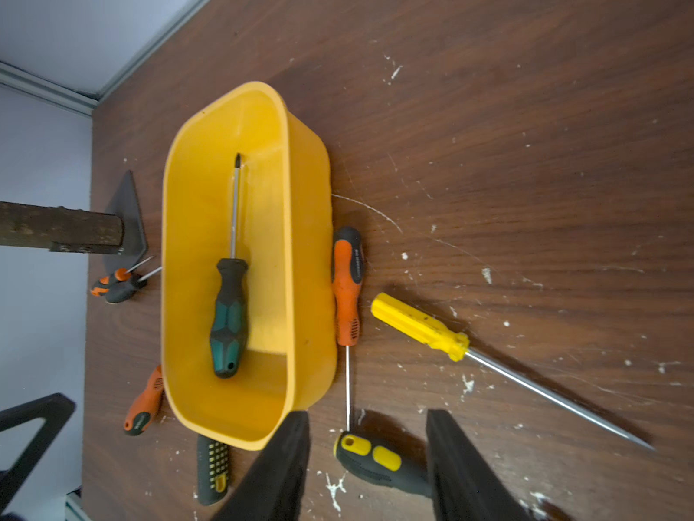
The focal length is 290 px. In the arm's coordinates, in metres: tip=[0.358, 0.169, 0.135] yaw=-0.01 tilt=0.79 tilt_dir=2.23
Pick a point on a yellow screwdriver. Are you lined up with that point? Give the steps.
Yellow screwdriver: pixel (420, 326)
Going straight down, the gripper lands at: (452, 363)
Offset right in the image ≈ -0.015 m
Offset up in the image ≈ 0.024 m
Image right, in the arm's axes = (cos(yaw), sin(yaw)) = (cos(-0.01), sin(-0.01)) = (1.000, -0.010)
Image up, in the arm's axes = (-sin(yaw), cos(yaw)) = (0.010, 1.000)
Move = offset right × image right + offset up × image up = -0.015 × (1.000, -0.010) + 0.024 × (0.010, 1.000) = (-0.015, 0.024) m
Target = tip + move = (0.358, 0.169) + (-0.015, 0.024) = (0.343, 0.193) m
Distance to move = √((-0.015)² + 0.024²) = 0.028 m
Lined up (within 0.02 m)? 0.028 ≥ 0.02, so no
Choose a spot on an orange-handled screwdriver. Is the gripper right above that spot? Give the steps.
Orange-handled screwdriver: pixel (348, 259)
Going straight down, the gripper lands at: (452, 363)
Offset right in the image ≈ -0.067 m
Offset up in the image ≈ 0.067 m
Image right, in the arm's axes = (cos(yaw), sin(yaw)) = (cos(-0.01), sin(-0.01)) = (1.000, -0.010)
Image up, in the arm's axes = (-sin(yaw), cos(yaw)) = (0.010, 1.000)
Move = offset right × image right + offset up × image up = -0.067 × (1.000, -0.010) + 0.067 × (0.010, 1.000) = (-0.066, 0.068) m
Target = tip + move = (0.358, 0.169) + (-0.066, 0.068) = (0.292, 0.237) m
Distance to move = √((-0.066)² + 0.068²) = 0.095 m
Lined up (within 0.02 m)? 0.095 ≥ 0.02, so no
